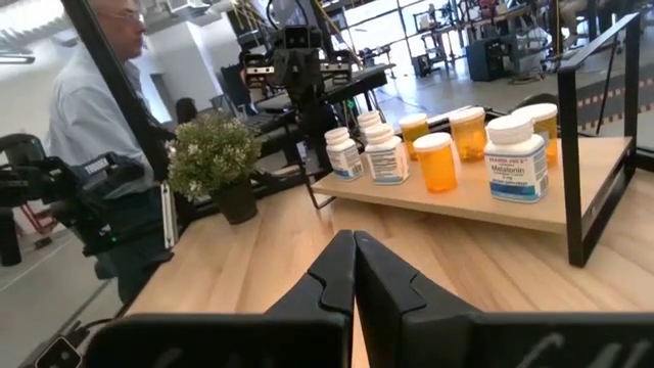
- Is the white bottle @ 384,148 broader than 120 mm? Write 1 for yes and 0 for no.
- 0
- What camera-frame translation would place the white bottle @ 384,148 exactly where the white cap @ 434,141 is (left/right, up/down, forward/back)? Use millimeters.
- right 46 mm, up 1 mm, back 72 mm
